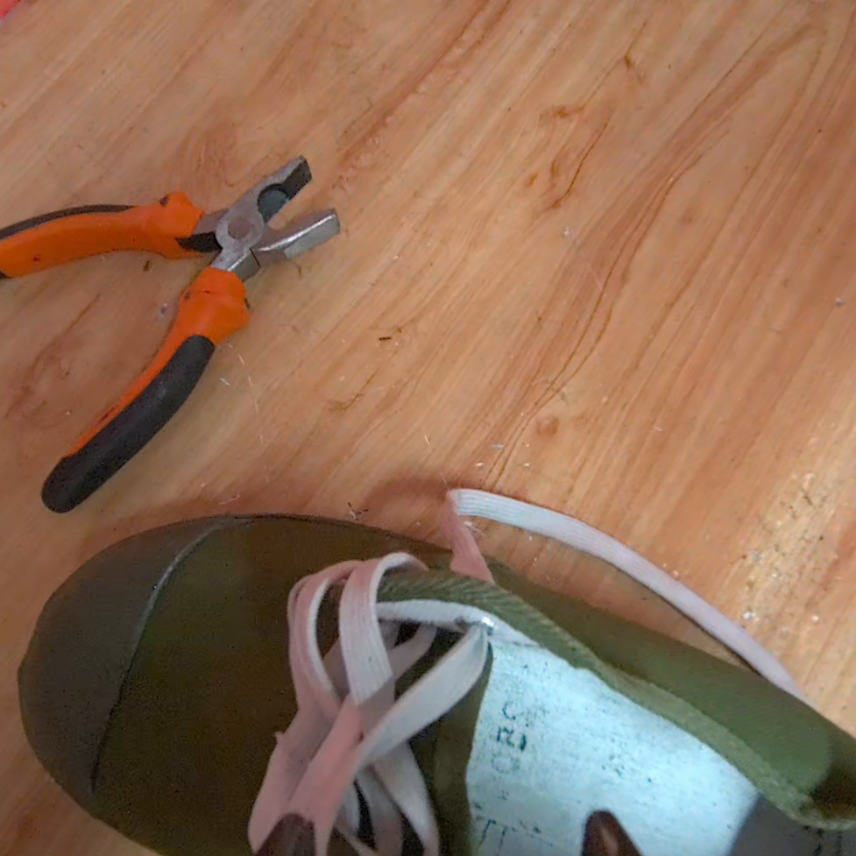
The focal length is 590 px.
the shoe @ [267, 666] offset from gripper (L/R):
5 centimeters to the left
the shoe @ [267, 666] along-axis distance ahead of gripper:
7 centimeters
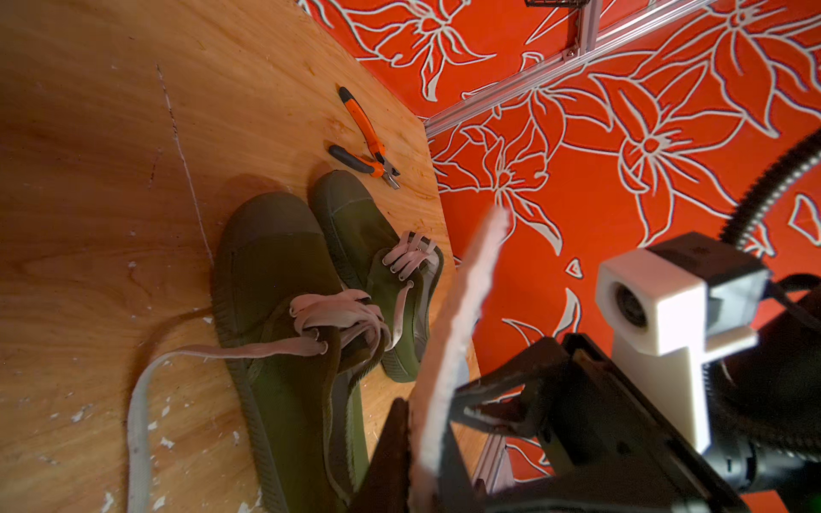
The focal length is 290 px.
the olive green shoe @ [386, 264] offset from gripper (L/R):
3 centimeters to the left
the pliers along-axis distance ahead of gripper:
39 centimeters
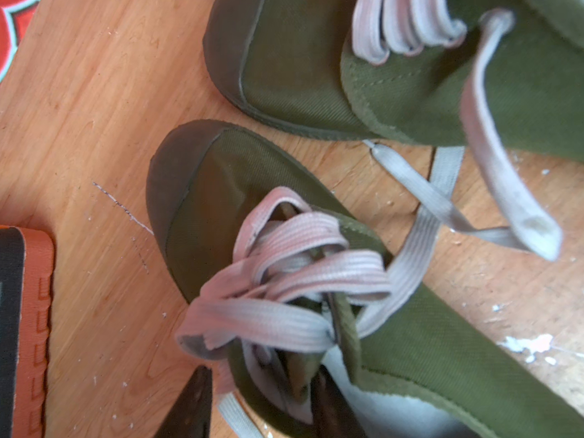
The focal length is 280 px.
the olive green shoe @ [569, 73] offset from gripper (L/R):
8 centimeters to the right
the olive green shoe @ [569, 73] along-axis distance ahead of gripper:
2 centimeters
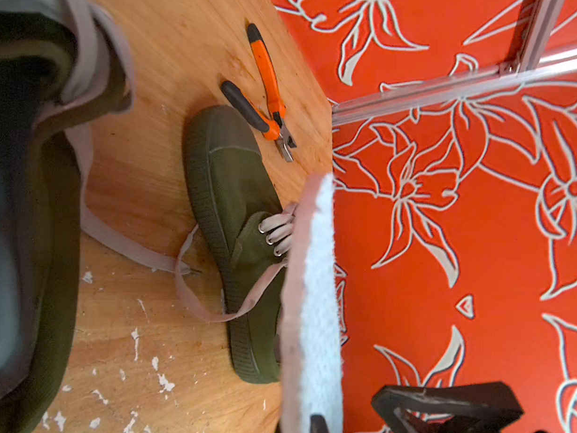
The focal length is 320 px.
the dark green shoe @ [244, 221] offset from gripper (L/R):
5 centimeters to the left
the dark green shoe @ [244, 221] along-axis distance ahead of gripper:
20 centimeters
